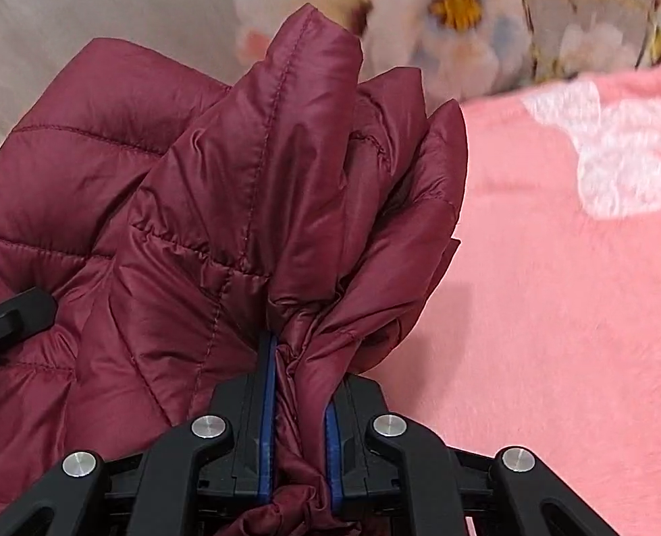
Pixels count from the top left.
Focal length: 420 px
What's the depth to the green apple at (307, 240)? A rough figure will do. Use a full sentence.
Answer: I can't find the green apple in this picture.
Any pink blanket in view? Return a boolean.
Answer: true
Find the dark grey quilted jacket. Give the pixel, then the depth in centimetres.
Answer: The camera can't see the dark grey quilted jacket from here.
Find out if the jacket at (170, 222) is farther than 6.7 cm from the camera
Return a boolean.
Answer: true
